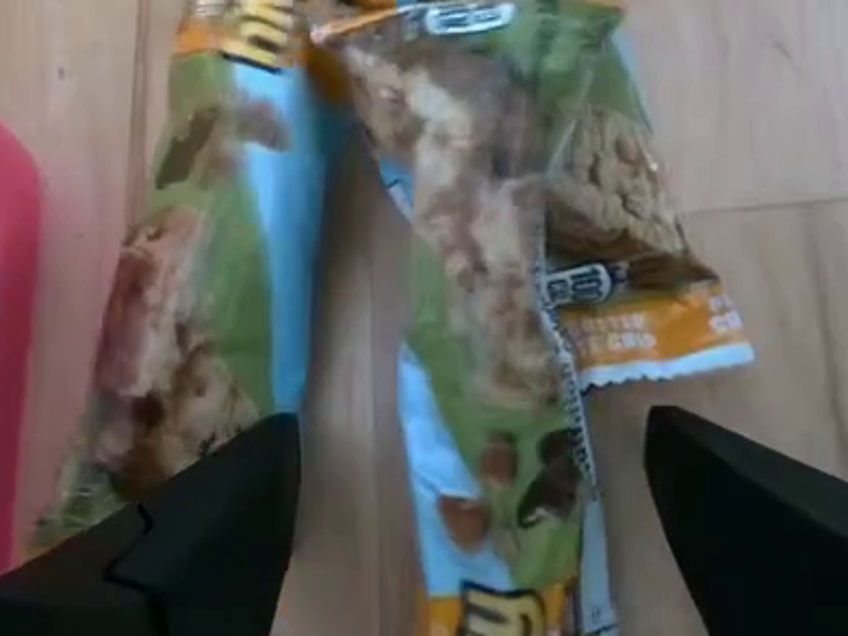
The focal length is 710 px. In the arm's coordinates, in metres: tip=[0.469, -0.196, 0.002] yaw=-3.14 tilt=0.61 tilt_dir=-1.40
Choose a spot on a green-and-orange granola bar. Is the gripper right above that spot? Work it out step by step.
Green-and-orange granola bar: at (495, 380)
Spot straight below the gripper: (467, 432)
Error right in the picture ≈ 0.004 m
Error up in the picture ≈ 0.006 m
Picture right, in the arm's axes = (cos(yaw), sin(yaw)) = (cos(-3.14), sin(-3.14)) = (-1.000, -0.002)
Picture up, in the arm's axes = (-sin(yaw), cos(yaw)) = (0.002, -1.000)
Move = error right × picture right + error up × picture up = 0.004 × (-1.000, -0.002) + 0.006 × (0.002, -1.000) = (-0.004, -0.006) m
New position = tip + move = (0.469, -0.196) + (-0.004, -0.006) = (0.465, -0.202) m
Distance to move = √((-0.004)² + (-0.006)²) = 0.007 m
Lined up (within 0.02 m)? 0.007 < 0.02, so yes
